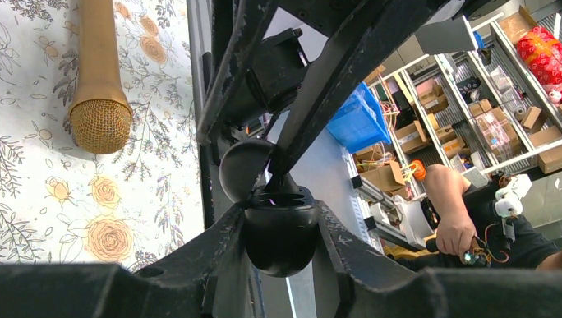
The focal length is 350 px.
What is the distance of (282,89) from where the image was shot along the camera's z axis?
43.6 cm

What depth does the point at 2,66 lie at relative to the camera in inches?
10.91

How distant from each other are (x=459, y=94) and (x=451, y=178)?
339.1 cm

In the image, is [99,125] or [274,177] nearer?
[274,177]

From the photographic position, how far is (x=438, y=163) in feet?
12.94

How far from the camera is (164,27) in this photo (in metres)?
0.49

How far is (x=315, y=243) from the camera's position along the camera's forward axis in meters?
0.11

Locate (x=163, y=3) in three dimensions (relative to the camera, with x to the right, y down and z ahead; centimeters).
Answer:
(-17.2, -22.8, 52.0)

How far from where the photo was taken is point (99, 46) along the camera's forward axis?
0.33m

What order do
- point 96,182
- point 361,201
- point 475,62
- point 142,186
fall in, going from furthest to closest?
point 475,62, point 361,201, point 142,186, point 96,182

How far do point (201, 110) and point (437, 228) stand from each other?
0.83 metres

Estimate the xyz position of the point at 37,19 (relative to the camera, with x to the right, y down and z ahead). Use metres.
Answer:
(-0.223, -0.128, 0.324)

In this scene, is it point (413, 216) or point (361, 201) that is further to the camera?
point (413, 216)

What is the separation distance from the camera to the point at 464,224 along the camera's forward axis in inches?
37.36

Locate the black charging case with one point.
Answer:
(280, 241)

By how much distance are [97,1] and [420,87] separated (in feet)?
14.40

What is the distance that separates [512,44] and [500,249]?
361.6cm

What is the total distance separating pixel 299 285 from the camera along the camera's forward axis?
484 millimetres
